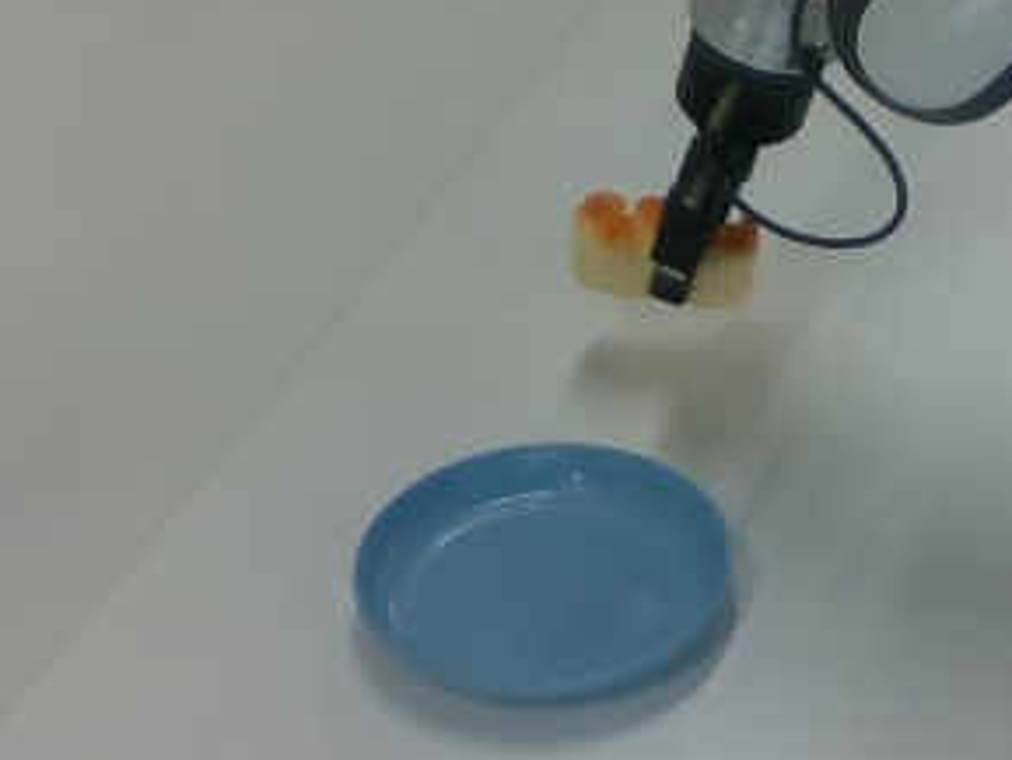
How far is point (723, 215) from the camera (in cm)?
118.9
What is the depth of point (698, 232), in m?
1.157
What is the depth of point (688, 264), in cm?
118.2
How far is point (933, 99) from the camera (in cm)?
97.7
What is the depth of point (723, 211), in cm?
118.8
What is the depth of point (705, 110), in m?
1.140
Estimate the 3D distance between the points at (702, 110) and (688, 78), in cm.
1.9
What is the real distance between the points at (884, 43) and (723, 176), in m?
0.205
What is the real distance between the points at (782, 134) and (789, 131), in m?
0.005
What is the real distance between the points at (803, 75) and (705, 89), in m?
0.052
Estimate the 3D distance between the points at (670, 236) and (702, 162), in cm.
4.3
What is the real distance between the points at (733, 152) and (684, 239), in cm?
5.4
